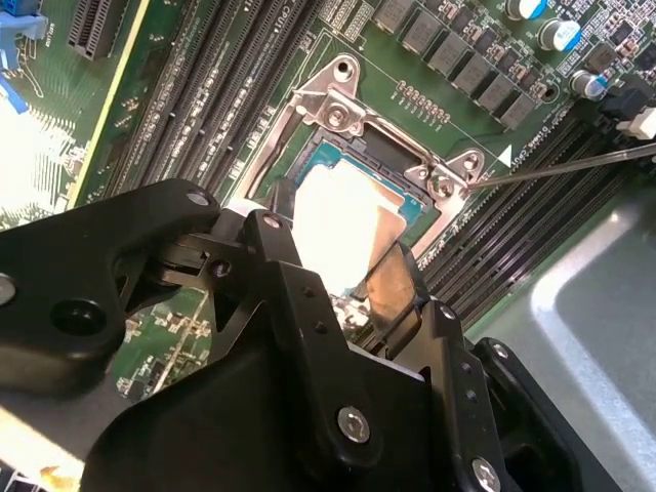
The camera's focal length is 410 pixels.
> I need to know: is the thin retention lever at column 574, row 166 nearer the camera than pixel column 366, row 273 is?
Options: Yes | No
Yes
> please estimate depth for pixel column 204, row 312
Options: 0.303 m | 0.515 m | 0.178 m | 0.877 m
0.178 m
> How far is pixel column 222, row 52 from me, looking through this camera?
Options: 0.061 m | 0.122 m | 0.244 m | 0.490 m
0.122 m
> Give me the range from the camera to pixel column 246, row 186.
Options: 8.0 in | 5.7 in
5.7 in
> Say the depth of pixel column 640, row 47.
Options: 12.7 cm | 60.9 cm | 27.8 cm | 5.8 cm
12.7 cm
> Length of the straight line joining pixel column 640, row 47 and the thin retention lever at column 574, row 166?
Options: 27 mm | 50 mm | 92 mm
50 mm
